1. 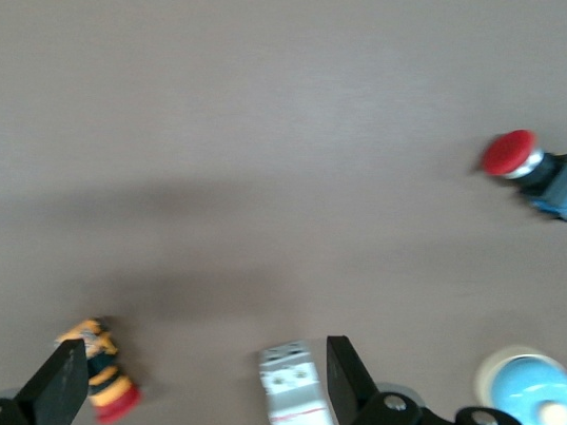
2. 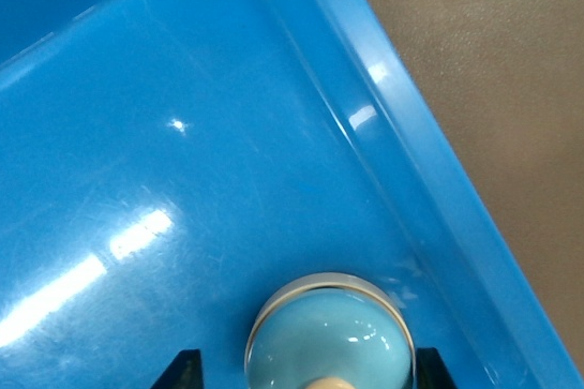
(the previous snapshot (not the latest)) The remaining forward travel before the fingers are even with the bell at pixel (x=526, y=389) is 5 inches.
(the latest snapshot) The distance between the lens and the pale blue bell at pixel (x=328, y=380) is 5 inches.
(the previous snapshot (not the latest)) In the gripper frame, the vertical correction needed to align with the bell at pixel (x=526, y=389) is 4 inches down.
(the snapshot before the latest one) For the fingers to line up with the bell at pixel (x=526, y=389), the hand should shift 9 inches right.
